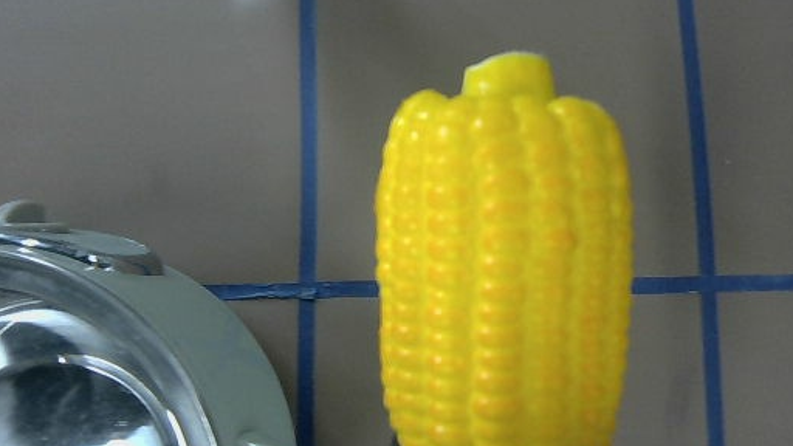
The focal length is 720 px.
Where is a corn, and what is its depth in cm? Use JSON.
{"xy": [505, 191], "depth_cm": 11.9}
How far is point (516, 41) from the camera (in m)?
0.45
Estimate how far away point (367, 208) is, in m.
0.43
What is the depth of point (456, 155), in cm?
12.2
